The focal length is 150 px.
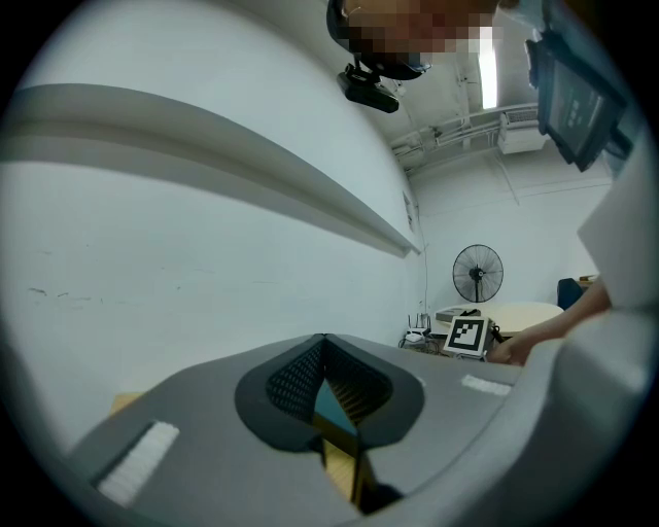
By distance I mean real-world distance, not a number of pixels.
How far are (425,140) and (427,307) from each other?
9.010ft

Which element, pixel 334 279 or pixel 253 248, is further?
pixel 334 279

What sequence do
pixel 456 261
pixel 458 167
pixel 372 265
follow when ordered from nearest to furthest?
pixel 372 265 < pixel 456 261 < pixel 458 167

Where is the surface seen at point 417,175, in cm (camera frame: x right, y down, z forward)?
(181.8, -170.0, 260.5)

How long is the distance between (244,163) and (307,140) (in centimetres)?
27.5

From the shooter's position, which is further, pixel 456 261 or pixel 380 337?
pixel 456 261

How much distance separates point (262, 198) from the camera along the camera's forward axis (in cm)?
57.1

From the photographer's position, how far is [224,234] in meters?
0.453

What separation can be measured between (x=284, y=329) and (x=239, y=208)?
0.488 metres

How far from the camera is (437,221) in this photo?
7.776ft

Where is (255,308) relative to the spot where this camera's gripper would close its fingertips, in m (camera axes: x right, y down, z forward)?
(-0.252, 0.113, 0.390)

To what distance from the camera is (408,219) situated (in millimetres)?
1915

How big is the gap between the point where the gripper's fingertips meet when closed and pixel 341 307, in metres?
0.785

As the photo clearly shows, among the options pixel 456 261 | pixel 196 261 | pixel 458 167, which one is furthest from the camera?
pixel 458 167

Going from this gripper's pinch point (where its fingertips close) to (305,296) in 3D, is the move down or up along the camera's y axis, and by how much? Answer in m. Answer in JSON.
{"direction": "down", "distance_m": 0.109}

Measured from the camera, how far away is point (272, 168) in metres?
0.555

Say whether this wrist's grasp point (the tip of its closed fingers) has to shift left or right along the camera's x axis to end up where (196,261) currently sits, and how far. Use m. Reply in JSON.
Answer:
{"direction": "left", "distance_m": 0.388}

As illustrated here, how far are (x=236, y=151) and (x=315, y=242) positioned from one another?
0.519m

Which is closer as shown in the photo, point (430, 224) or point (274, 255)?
point (274, 255)

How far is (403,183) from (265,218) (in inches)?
93.30

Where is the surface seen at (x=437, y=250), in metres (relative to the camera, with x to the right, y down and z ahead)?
(1.906, -0.172, 2.338)

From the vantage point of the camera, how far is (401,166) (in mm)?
2391

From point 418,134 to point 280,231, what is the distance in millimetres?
2553

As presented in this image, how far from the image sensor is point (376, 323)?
1.185 meters

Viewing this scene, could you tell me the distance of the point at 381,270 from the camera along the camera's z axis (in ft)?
4.530

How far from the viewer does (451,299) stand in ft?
6.893

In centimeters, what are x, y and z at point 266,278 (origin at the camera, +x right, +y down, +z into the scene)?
(-22.1, 6.6, 54.8)
